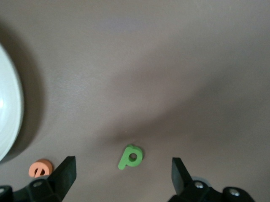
- How far back from the lens is the dark green letter @ column 130, row 155? Answer in a sentence.
- Seen from the camera, the dark green letter @ column 130, row 155 lies at a depth of 20.7 centimeters.
- left/right distance from the fingertips to the dark green letter @ column 130, row 155
Answer in a sentence.
- In the left-right direction, the dark green letter @ column 130, row 155 is displaced from the claw by 0.4 centimeters to the right.
